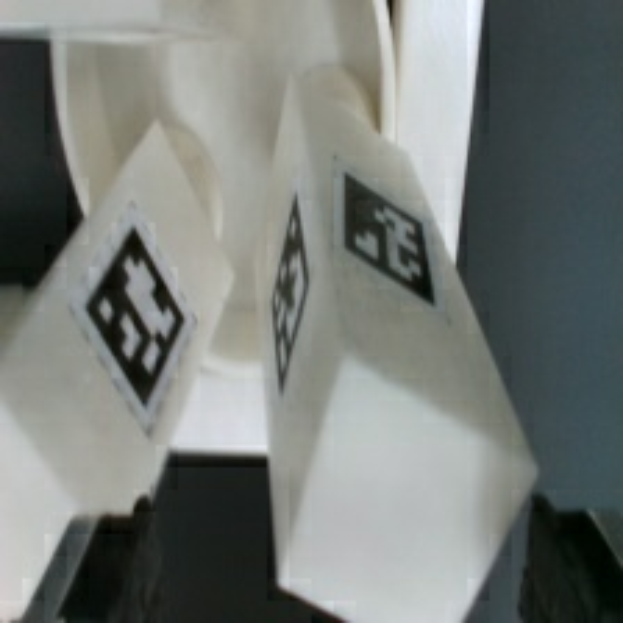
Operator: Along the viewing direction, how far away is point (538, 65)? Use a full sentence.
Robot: The picture puts point (538, 65) at a depth of 149 millimetres.
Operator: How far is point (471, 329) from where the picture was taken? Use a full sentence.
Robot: The distance from the camera to point (471, 329) is 88 millimetres.
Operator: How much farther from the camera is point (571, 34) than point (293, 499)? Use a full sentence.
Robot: The distance from the camera to point (571, 34) exceeds that to point (293, 499) by 64 millimetres.
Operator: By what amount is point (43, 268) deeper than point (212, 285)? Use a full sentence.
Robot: The offset in depth of point (43, 268) relative to point (212, 285) is 51 millimetres.
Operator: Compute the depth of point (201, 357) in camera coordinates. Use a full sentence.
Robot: Measured from the camera, point (201, 357) is 128 millimetres away.
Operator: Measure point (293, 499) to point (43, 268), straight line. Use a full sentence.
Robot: The distance from point (293, 499) to point (43, 268) is 156 millimetres.
